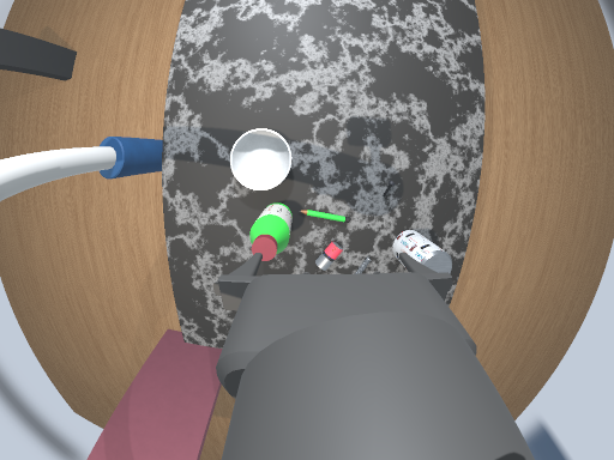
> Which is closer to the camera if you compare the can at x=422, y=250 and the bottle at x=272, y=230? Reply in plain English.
Checking the can at x=422, y=250 against the bottle at x=272, y=230, the one with less depth is the bottle.
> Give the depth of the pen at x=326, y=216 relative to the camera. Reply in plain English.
From the lens, the pen at x=326, y=216 is about 430 millimetres away.
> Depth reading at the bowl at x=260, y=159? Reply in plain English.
The z-distance from the camera to the bowl at x=260, y=159 is 406 millimetres.
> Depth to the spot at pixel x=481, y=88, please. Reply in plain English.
The camera depth at the spot at pixel x=481, y=88 is 368 millimetres.
